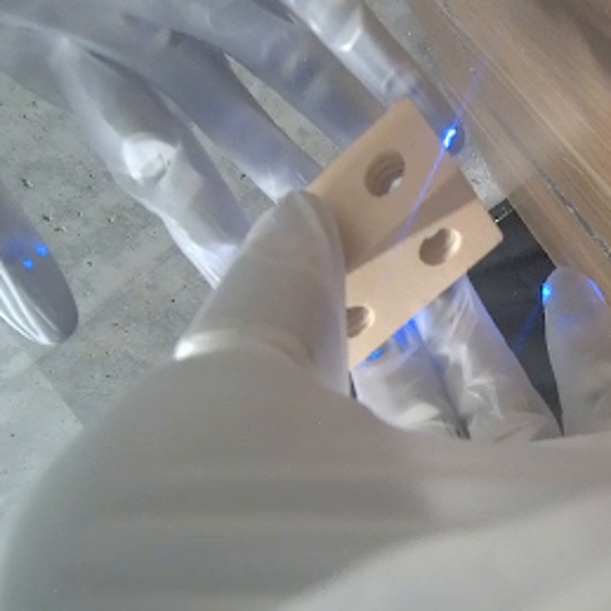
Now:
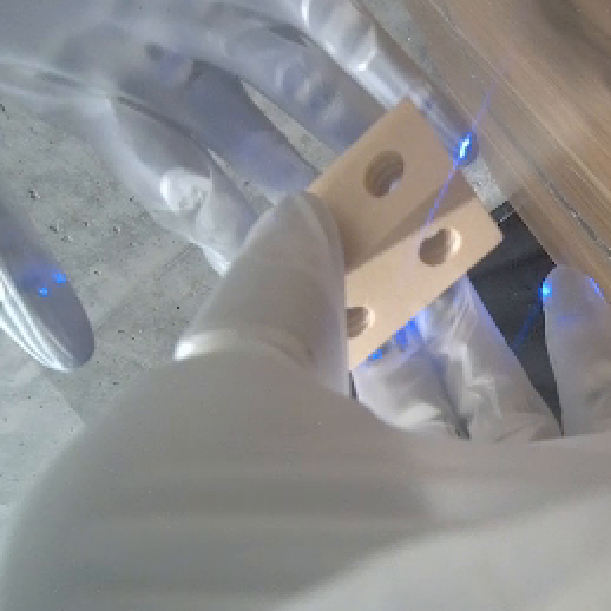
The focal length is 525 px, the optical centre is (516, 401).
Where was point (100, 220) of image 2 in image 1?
[93, 210]
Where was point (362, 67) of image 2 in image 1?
[347, 47]
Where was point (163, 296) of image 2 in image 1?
[158, 288]
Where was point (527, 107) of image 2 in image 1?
[524, 99]
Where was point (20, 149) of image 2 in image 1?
[13, 137]
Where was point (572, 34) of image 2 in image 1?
[568, 17]
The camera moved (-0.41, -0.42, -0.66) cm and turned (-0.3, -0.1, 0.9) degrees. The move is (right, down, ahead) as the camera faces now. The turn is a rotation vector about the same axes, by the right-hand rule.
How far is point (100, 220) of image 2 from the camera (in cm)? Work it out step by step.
Same point in image 1: (93, 210)
Lens distortion: small, but non-square pixels can throw off triangulation
Estimated depth ≈ 63.6 cm
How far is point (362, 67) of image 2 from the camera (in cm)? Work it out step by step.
Same point in image 1: (347, 47)
Lens distortion: small, but non-square pixels can throw off triangulation
Estimated depth ≈ 17.5 cm
